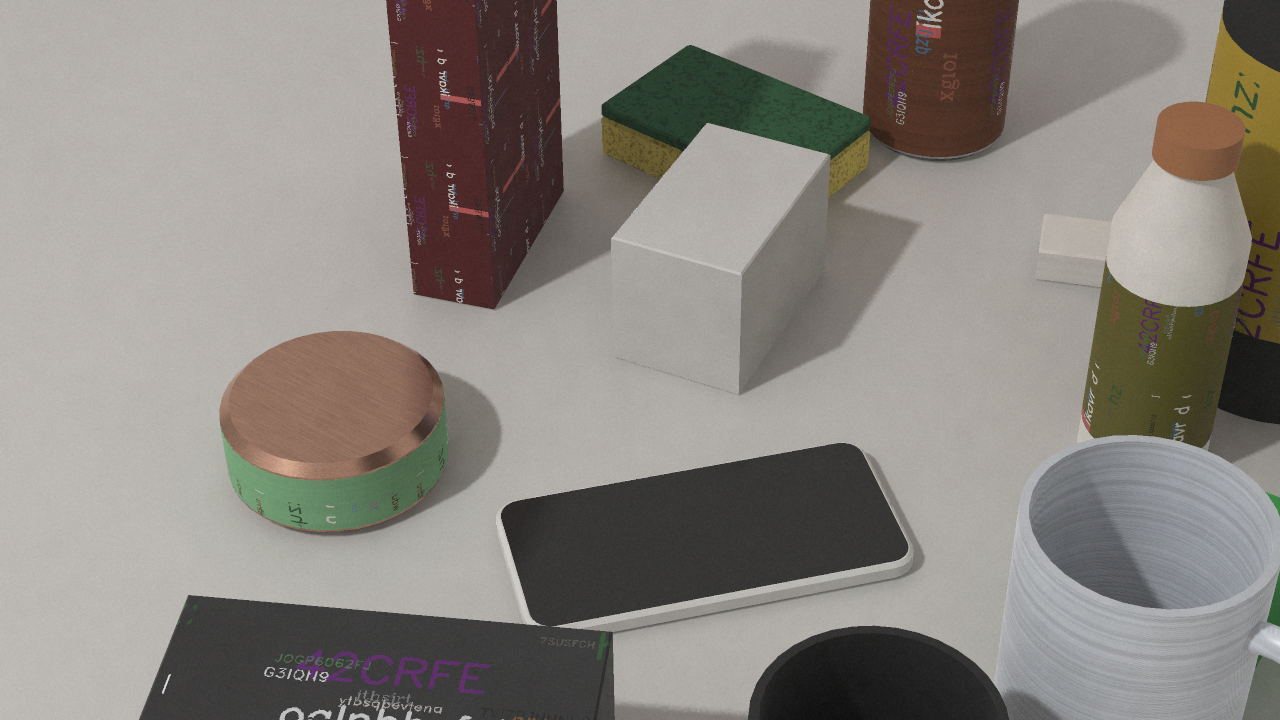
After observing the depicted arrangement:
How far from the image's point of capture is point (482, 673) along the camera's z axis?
66.7 centimetres

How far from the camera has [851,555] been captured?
796 mm

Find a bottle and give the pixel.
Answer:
(1171, 285)

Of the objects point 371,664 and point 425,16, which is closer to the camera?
point 371,664

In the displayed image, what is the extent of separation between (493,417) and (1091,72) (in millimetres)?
375

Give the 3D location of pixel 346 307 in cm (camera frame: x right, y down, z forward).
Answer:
(-12.4, -2.2, 92.4)

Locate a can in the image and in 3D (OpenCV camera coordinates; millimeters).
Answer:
(334,431), at (-113, 27, 810)

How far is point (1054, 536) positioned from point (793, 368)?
0.207 metres

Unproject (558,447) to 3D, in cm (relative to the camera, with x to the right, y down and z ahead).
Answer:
(-3.2, 3.4, 85.5)

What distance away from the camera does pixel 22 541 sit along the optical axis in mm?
817

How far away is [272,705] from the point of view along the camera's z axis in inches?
25.89

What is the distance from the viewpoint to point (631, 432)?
2.825 feet

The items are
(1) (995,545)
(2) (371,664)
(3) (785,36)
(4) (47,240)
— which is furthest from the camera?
(3) (785,36)

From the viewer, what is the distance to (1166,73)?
106.0 centimetres

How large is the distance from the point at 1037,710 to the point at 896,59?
0.385m

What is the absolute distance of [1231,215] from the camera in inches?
30.10

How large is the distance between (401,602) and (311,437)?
7.1cm

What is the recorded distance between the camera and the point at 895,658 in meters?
0.652

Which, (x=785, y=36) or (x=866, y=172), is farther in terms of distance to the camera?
(x=785, y=36)
